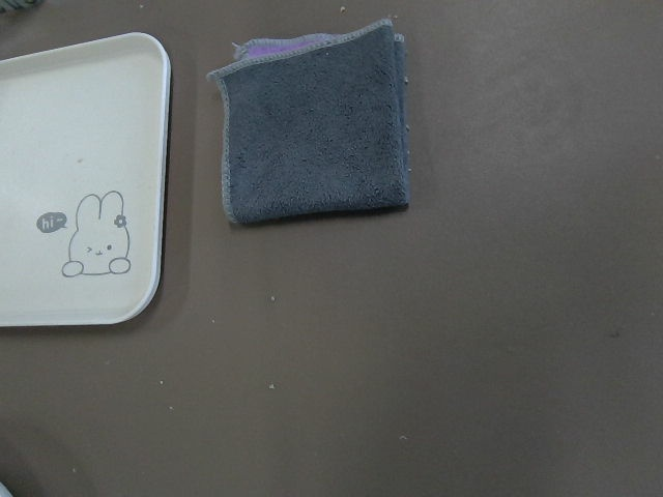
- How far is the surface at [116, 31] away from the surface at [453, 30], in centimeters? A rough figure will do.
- roughly 27 centimeters
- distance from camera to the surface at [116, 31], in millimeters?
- roughly 392 millimeters
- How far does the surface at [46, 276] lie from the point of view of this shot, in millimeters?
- roughly 364 millimeters
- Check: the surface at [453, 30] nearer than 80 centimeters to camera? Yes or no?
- yes
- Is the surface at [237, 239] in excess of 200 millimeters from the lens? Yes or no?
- yes
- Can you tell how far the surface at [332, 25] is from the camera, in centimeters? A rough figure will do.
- roughly 34 centimeters
